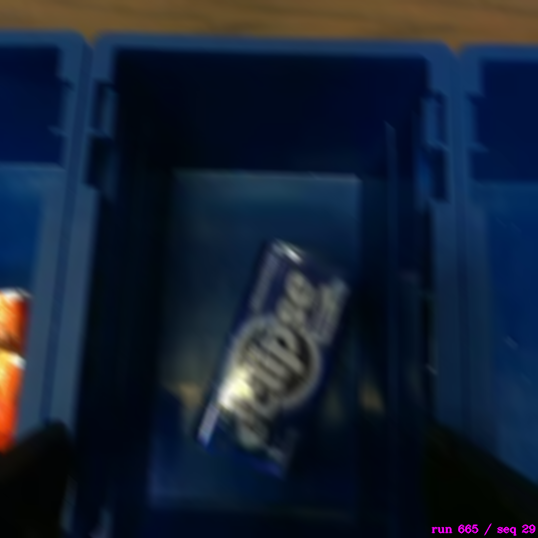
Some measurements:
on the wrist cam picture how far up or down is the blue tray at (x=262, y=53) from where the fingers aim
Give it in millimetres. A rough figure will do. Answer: up 64 millimeters
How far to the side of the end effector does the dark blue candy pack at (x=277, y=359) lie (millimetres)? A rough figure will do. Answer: right 7 millimeters
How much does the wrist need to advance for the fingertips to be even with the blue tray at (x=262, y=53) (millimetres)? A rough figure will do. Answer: 72 millimeters
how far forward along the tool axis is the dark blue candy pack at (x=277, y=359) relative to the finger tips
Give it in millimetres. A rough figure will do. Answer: 62 millimeters
